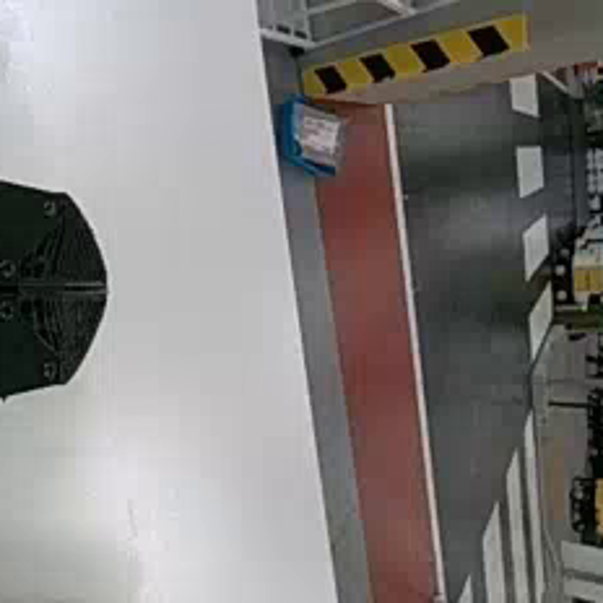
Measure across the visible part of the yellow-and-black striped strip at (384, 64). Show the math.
Real span ≈ 77.4 cm
Opposite edges: (306, 84), (525, 31)
Span in the image = √((525 - 306)² + (84 - 31)²) = 225 px
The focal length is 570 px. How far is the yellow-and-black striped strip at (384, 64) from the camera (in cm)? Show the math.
Distance = focal length · real span / span in the image = 570 · 77.4 / 225 = 196.1 cm
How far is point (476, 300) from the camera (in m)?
4.399
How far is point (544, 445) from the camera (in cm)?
646.8
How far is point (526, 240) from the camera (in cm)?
636.9
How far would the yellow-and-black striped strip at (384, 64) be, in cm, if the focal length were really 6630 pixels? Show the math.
Distance = focal length · real span / span in the image = 6630 · 77.4 / 225 = 2280.7 cm
